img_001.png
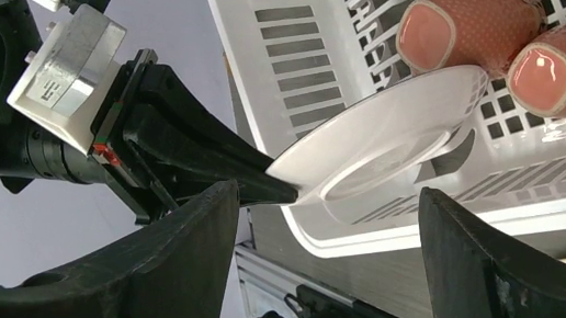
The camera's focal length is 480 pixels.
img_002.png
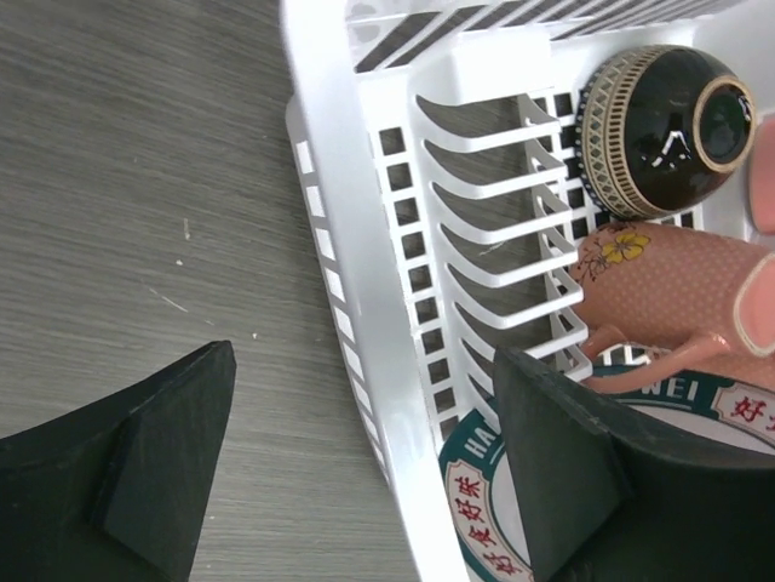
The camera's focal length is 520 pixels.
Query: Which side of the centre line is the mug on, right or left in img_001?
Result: Right
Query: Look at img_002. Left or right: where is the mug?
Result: Right
